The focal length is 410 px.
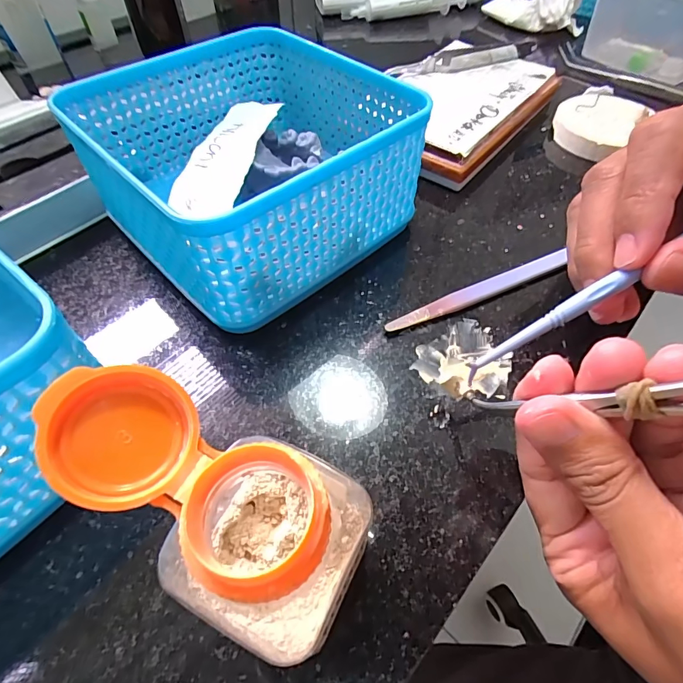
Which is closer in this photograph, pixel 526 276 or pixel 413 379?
pixel 413 379

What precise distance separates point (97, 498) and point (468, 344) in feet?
0.495

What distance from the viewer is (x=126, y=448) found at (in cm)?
8.9

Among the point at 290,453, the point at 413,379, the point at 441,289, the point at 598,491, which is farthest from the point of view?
the point at 441,289

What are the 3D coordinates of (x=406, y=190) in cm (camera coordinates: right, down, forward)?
(3.2, -7.5, 20.5)

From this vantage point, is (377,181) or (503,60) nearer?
(377,181)

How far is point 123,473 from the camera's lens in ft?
0.285

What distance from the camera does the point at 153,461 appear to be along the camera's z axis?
90mm

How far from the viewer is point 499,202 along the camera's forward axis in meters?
0.244

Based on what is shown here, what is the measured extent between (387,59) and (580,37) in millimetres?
187

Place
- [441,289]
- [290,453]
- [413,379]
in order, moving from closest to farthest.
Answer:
[290,453] < [413,379] < [441,289]

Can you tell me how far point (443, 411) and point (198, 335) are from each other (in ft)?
0.367

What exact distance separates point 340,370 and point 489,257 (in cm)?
10.5

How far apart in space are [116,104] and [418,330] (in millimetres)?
187

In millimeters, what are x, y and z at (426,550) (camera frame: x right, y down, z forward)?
(28, 69, 137)

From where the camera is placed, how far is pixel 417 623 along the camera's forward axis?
12.5cm

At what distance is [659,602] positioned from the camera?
0.100 m

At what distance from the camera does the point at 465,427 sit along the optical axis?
0.162m

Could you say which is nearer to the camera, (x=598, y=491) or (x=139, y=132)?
(x=598, y=491)

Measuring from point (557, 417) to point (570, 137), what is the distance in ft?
0.783

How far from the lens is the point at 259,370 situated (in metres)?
0.177

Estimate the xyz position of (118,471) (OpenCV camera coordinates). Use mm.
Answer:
(-47, 27, 87)

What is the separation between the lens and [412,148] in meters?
0.186
